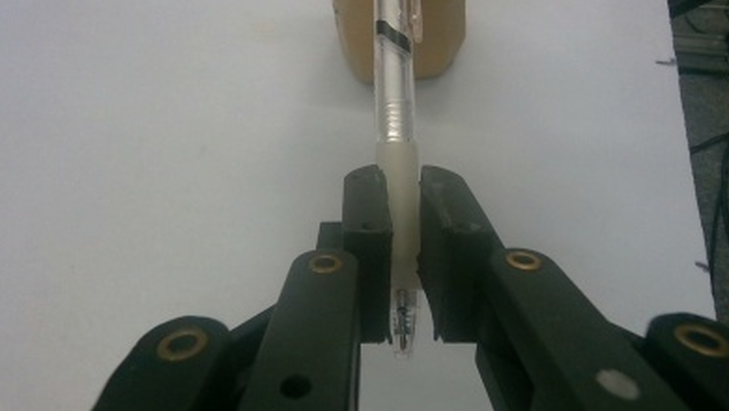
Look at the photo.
shallower of pixel (174, 271) and pixel (86, 43):
pixel (174, 271)
pixel (103, 187) camera range:
211 mm
point-to-point distance pixel (234, 213)–pixel (120, 27):
177 mm
pixel (120, 27) distance to camera:
273 mm
pixel (234, 213) z distance from camera:
198 mm
pixel (176, 331) z-depth:
63 mm
